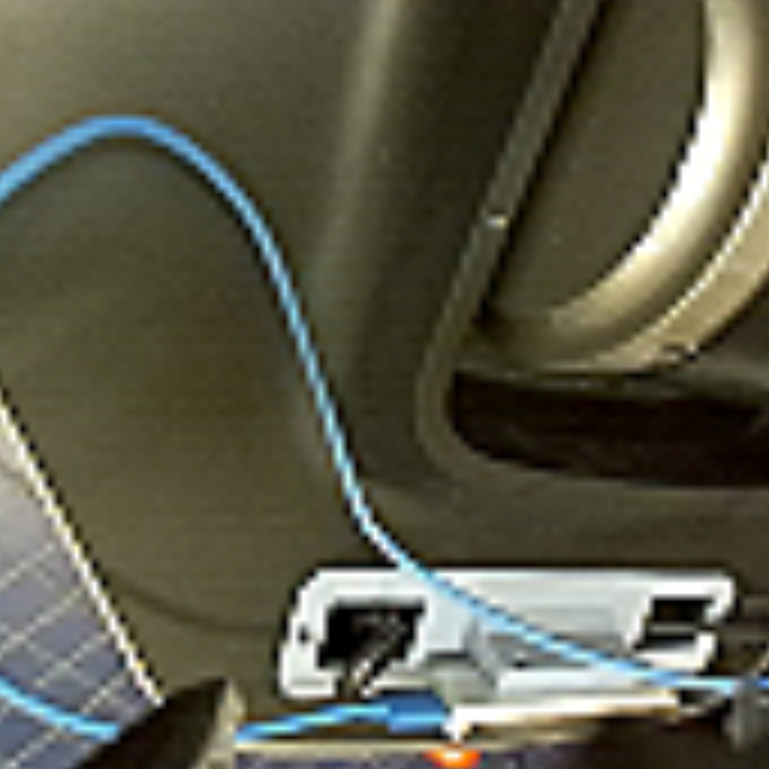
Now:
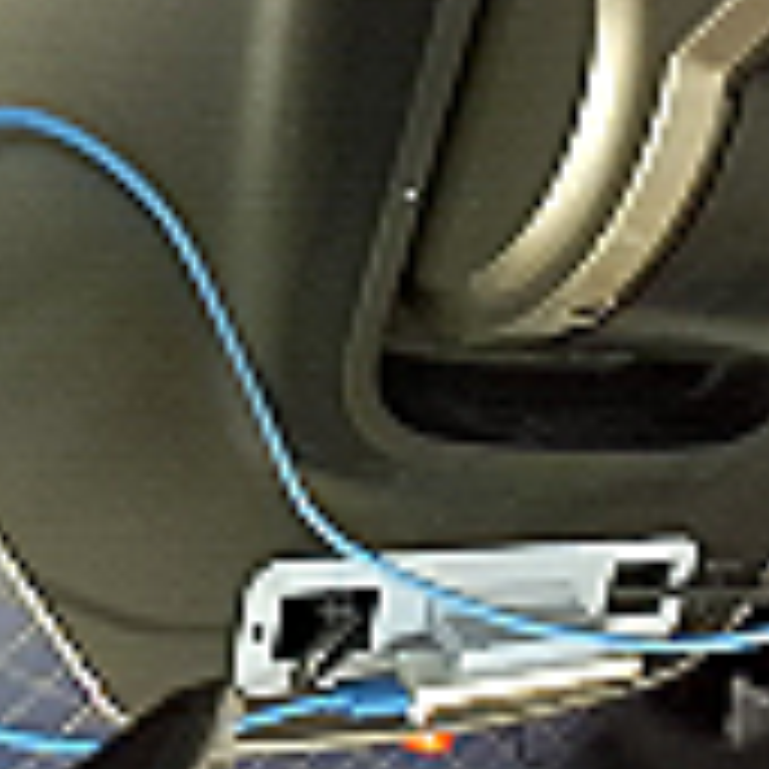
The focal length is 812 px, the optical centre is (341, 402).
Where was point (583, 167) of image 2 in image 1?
[683, 212]
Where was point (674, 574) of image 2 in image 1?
[710, 611]
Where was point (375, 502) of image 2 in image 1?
[430, 517]
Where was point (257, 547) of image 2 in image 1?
[312, 553]
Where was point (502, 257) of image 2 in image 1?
[591, 293]
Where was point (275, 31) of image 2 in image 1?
[379, 55]
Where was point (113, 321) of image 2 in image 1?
[197, 325]
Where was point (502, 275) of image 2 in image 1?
[588, 311]
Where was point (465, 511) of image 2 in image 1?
[514, 533]
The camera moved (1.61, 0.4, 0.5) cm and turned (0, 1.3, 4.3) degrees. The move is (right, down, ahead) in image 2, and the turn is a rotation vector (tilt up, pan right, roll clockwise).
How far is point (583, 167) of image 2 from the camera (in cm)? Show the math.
Match in image 1: (683, 212)
Lens distortion: small
Without the rotation = (683, 212) rotated by (0, -1.3, -4.3) degrees = (647, 190)
Shift in x = 647 - 583 = 64 px
Pixels from centre = 647 - 341 = 306 px
Depth = (focal length * move right - pixels from centre * move ahead) / shift = (812 * 1.61 - 306 * 0.5) / 64 = (1307.32 - 153) / 64 = 1154.32 / 64 = 18.0 cm
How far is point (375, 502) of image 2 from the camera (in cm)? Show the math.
Match in image 1: (430, 517)
Lens distortion: small
Without the rotation = (430, 517) rotated by (0, -1.3, -4.3) degrees = (420, 510)
Shift in x = 420 - 375 = 45 px
Pixels from centre = 420 - 341 = 79 px
Depth = (focal length * move right - pixels from centre * move ahead) / shift = (812 * 1.61 - 79 * 0.5) / 45 = (1307.32 - 39.5) / 45 = 1267.82 / 45 = 28.2 cm
